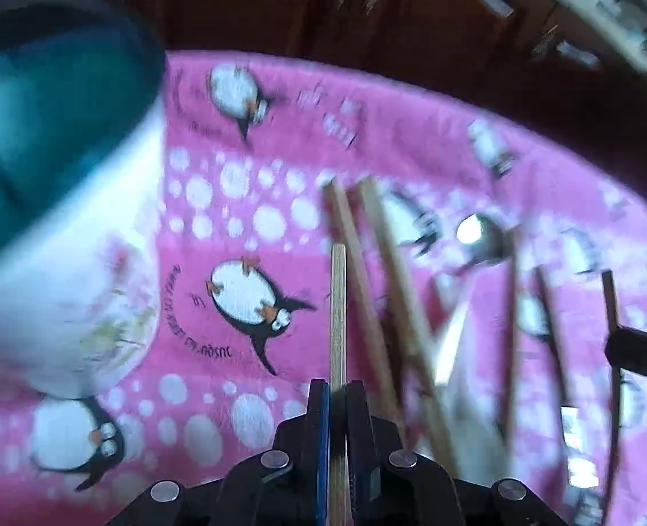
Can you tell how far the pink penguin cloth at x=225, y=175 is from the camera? 20.9cm
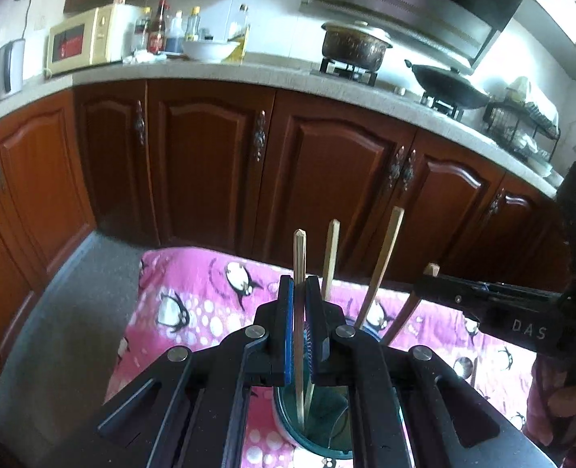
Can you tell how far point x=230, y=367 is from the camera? 6.4cm
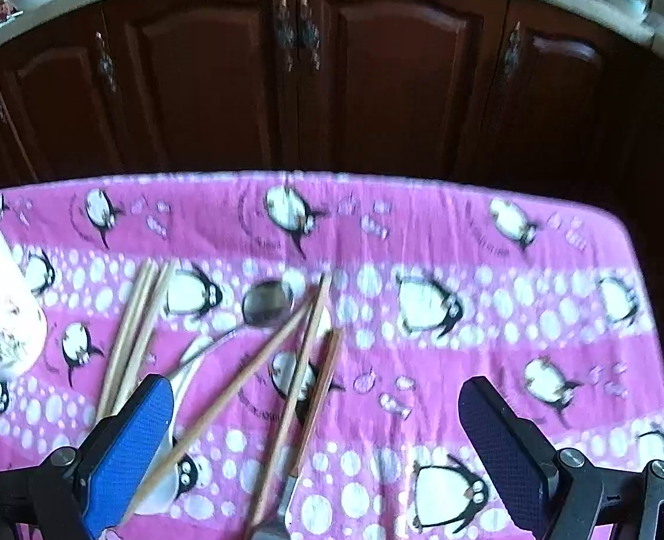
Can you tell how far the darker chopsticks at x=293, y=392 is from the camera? 22.8cm
